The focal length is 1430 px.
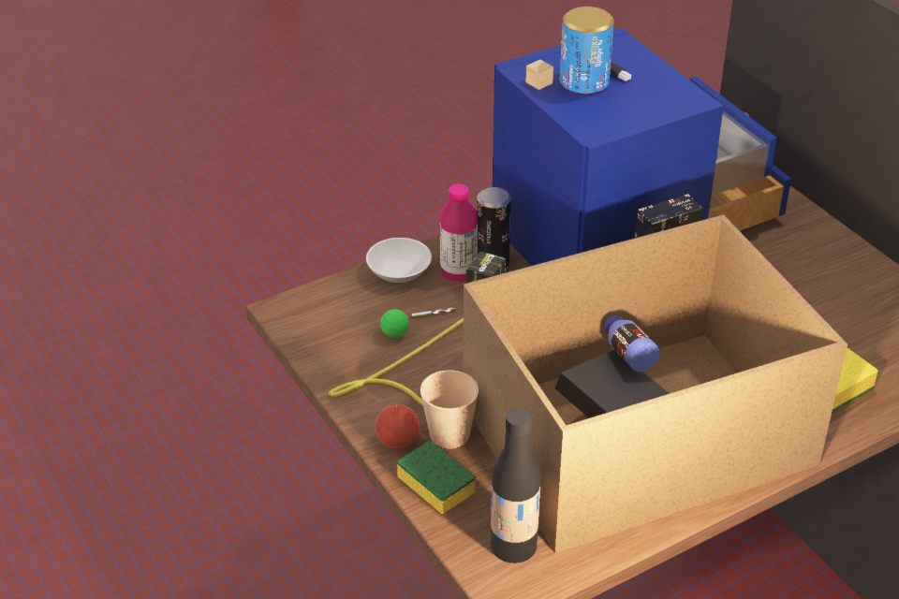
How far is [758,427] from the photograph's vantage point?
183.8 cm

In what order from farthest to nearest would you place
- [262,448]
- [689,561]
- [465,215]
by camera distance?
[262,448]
[689,561]
[465,215]

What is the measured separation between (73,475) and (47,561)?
224 mm

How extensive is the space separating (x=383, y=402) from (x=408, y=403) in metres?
0.036

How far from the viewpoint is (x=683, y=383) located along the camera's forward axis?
2.068 metres

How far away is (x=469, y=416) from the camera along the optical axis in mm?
1939

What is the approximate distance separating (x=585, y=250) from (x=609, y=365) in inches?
8.93

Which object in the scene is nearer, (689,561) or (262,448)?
(689,561)

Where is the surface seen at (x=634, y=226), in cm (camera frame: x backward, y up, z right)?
(-214.6, 11.0, 27.8)

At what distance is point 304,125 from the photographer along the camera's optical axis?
3940mm

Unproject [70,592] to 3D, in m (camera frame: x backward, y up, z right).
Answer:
(-2.698, -0.555, -0.716)

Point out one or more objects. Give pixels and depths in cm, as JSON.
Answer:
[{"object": "can", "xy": [586, 50], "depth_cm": 206.3}, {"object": "cup", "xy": [449, 406], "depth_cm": 199.9}]

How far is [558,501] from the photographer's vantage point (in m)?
1.765

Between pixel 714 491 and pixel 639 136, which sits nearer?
pixel 714 491

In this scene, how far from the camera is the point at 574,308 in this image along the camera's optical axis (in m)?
2.002

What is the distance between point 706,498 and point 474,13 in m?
2.800

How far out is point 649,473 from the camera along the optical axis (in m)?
1.804

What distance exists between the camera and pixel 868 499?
2.560 m
